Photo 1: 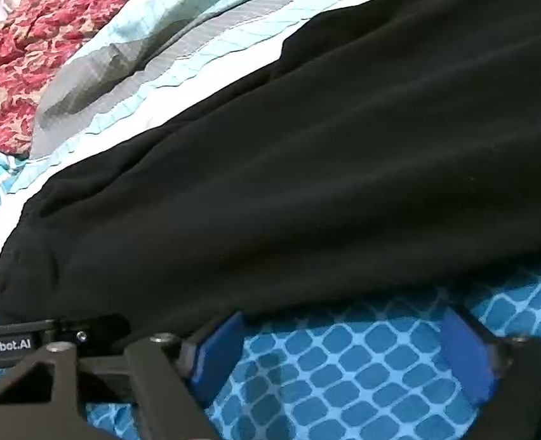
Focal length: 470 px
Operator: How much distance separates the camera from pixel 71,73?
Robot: About 88.5 centimeters
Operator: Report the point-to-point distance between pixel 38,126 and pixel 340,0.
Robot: About 73.8 centimeters
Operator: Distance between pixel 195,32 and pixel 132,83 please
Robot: About 16.2 centimeters
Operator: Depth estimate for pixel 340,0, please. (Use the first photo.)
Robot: About 43.2 centimeters
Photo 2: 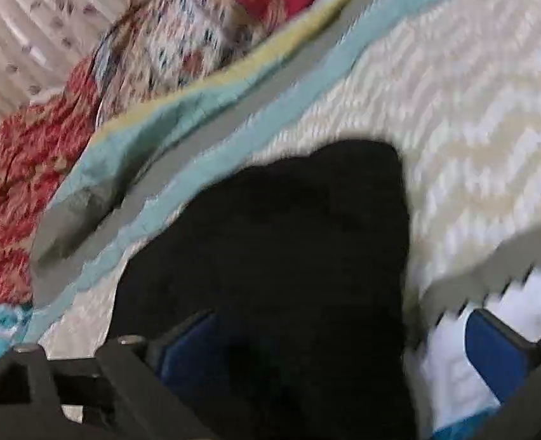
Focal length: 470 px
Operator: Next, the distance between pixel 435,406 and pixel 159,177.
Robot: About 64.3 centimeters
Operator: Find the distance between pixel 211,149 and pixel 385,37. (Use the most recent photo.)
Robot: About 29.6 centimeters
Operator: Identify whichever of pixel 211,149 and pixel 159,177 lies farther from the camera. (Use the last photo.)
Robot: Pixel 159,177
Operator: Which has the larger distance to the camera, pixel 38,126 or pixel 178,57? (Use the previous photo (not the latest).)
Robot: Pixel 38,126
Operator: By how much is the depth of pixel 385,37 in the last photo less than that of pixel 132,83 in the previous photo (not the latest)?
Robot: 38.0 centimeters
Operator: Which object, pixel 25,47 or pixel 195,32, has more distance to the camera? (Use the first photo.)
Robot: Pixel 25,47
